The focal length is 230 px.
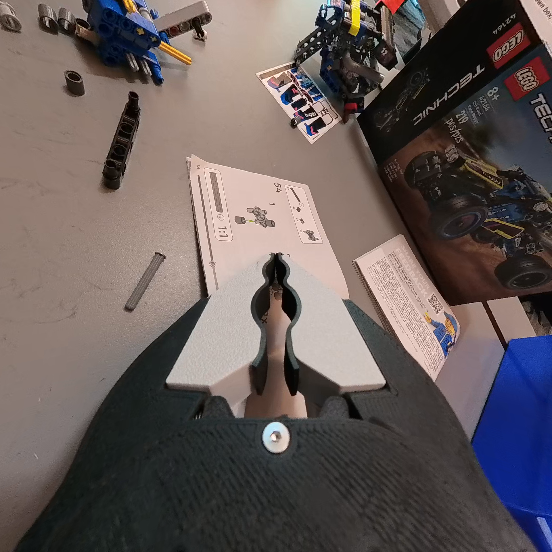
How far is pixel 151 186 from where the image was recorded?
13.5 centimetres

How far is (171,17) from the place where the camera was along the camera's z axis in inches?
6.05

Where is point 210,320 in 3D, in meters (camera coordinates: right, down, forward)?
(-0.024, 0.016, 0.084)

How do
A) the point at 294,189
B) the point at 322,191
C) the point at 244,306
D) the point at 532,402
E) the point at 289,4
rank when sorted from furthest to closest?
the point at 289,4 > the point at 532,402 > the point at 322,191 > the point at 294,189 > the point at 244,306

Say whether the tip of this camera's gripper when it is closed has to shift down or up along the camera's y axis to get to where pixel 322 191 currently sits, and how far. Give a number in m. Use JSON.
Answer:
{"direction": "up", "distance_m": 0.065}

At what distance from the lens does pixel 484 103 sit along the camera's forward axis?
0.200 meters

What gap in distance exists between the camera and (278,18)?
0.260 meters

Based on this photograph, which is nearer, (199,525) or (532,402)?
(199,525)

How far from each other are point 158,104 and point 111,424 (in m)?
0.180

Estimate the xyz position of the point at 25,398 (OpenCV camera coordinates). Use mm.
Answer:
(-94, 46, 87)

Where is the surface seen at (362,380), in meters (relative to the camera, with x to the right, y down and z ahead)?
(0.024, 0.029, 0.065)

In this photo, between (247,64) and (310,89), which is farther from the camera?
(310,89)

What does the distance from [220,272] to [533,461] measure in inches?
11.40

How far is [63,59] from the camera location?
0.419 feet

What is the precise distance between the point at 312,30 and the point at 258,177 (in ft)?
0.889

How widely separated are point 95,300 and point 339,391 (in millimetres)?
111

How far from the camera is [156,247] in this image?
0.416 ft

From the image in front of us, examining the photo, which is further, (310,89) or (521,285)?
(310,89)

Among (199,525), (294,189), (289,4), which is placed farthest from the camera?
(289,4)

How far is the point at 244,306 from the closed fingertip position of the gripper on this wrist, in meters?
0.068

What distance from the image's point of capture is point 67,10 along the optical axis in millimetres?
128

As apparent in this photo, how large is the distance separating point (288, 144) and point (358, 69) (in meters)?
0.125

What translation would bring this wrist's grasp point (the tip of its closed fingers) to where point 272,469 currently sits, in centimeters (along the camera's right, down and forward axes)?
(-0.1, 5.2, -10.8)

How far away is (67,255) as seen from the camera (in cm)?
10.5

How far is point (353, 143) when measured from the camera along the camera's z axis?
272mm

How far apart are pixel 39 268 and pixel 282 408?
0.137 meters

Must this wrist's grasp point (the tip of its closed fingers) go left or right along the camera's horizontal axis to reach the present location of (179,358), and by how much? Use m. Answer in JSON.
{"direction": "left", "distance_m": 0.029}
